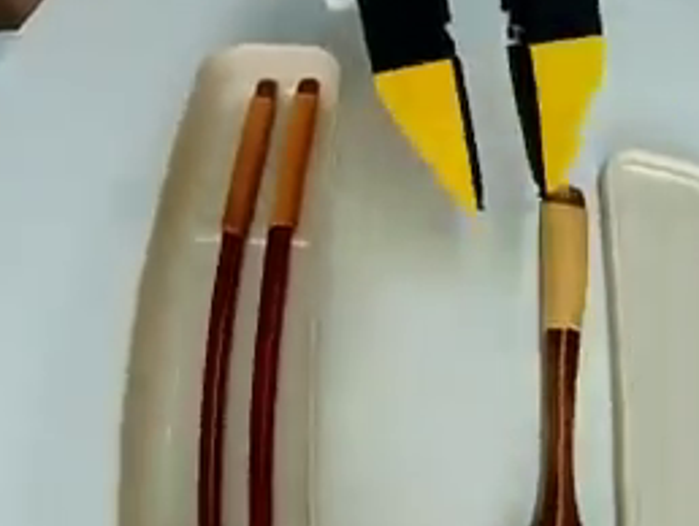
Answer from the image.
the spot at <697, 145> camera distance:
8.2in.
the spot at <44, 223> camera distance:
7.3in.
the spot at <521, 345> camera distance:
6.5in.
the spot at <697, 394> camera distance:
6.2in.
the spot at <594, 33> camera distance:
5.2in.
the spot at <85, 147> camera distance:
7.8in.
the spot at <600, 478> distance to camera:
5.8in.
